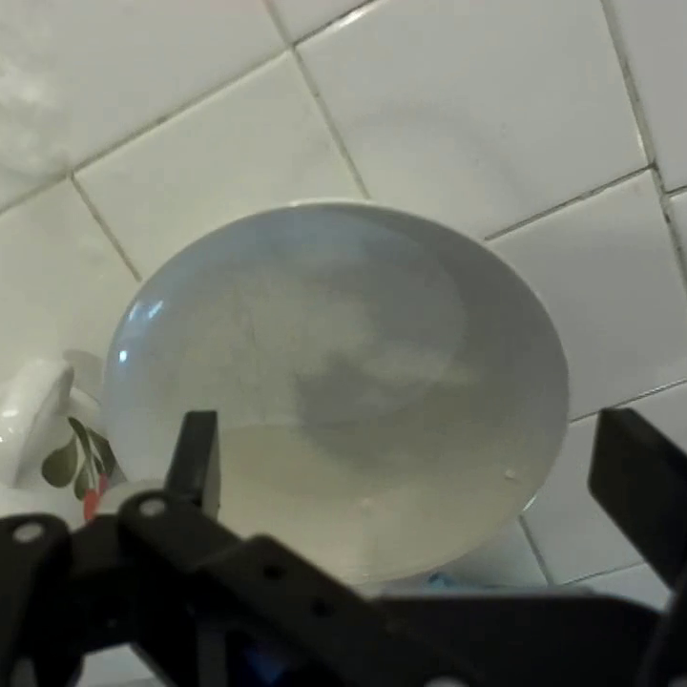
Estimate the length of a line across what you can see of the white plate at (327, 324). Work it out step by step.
True span ≈ 20.8 cm
Edge pixels: (141, 287), (547, 474)
Span in the image = √((547 − 141)² + (474 − 287)²) = 447 px
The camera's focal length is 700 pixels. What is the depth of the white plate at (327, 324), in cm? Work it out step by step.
Depth = focal length × true span ÷ span in the image = 700 × 20.8 ÷ 447 = 32.6 cm
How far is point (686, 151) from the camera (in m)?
0.283
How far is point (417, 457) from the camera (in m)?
0.359
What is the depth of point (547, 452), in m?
0.326
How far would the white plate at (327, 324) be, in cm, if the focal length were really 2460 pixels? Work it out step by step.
Depth = focal length × true span ÷ span in the image = 2460 × 20.8 ÷ 447 = 114.5 cm
